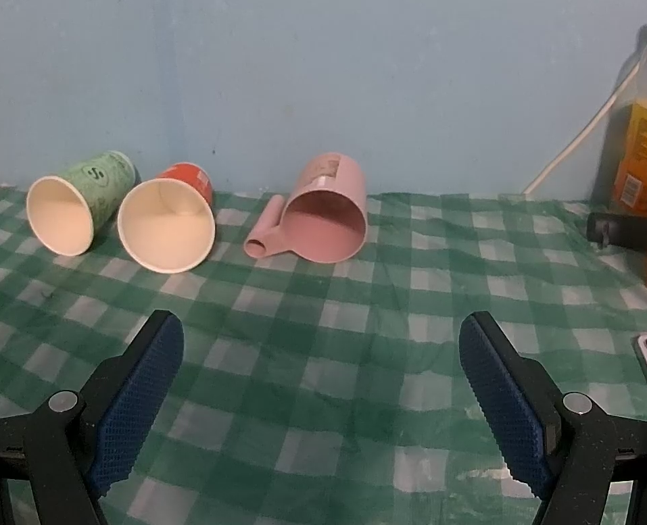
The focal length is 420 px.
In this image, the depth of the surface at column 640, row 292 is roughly 31.1cm.
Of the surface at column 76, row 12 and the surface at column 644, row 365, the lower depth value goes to the surface at column 644, row 365.
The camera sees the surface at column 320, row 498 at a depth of 20.2cm.
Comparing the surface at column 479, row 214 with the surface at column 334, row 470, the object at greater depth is the surface at column 479, row 214.
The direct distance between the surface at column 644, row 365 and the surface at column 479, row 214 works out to 24.4cm.
